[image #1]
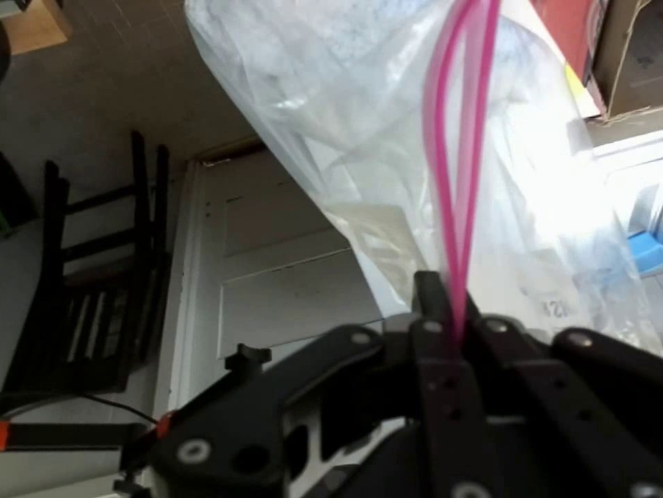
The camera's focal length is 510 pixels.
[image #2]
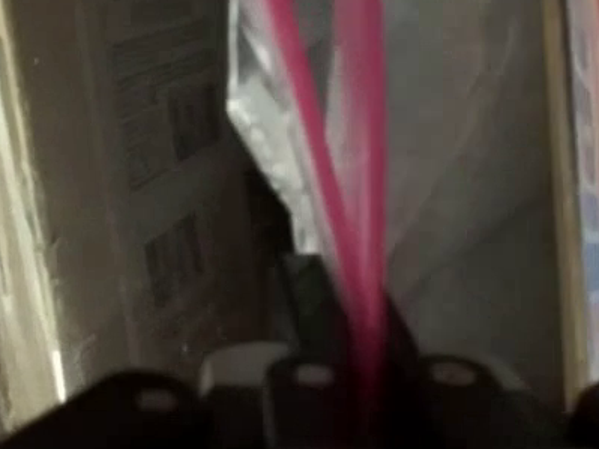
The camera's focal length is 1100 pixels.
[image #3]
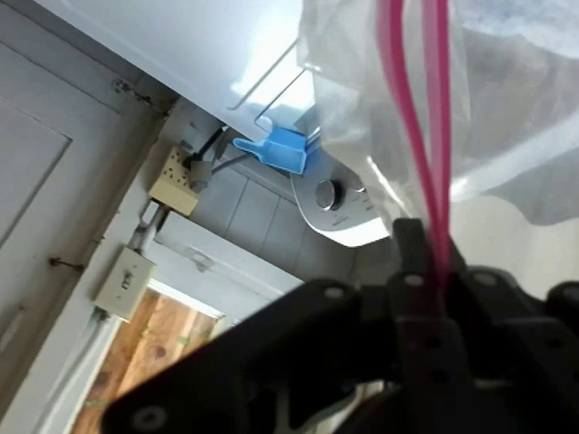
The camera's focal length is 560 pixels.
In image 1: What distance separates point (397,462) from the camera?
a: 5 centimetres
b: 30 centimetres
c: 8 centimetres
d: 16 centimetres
c: 8 centimetres
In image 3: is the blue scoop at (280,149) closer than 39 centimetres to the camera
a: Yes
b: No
b: No
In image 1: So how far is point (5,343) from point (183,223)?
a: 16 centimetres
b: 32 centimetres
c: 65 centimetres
c: 65 centimetres
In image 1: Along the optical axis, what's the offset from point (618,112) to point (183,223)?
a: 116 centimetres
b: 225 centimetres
a: 116 centimetres
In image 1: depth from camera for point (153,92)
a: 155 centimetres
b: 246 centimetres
a: 155 centimetres
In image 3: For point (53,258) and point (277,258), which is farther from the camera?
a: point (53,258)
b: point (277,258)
b: point (277,258)
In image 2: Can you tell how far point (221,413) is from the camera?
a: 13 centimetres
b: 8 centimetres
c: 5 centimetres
a: 13 centimetres
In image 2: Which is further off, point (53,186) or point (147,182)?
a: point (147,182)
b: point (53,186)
a: point (147,182)
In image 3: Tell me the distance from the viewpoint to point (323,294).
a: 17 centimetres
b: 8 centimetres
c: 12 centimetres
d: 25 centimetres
c: 12 centimetres
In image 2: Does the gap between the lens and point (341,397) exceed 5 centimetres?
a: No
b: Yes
b: Yes
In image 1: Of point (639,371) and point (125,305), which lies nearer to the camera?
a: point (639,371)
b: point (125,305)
a: point (639,371)
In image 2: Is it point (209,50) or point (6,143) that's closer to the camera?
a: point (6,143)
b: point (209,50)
a: point (6,143)
